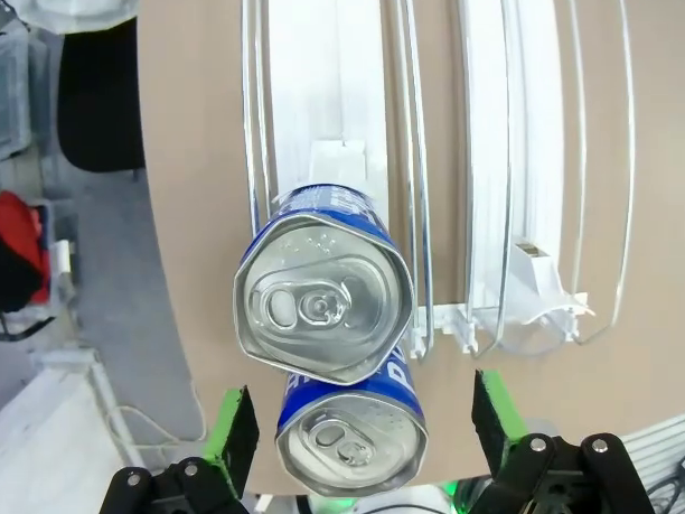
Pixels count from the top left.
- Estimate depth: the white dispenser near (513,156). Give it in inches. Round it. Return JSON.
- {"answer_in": 9}
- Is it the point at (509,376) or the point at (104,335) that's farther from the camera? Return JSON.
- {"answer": "point at (104,335)"}
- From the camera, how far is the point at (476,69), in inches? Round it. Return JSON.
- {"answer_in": 9}
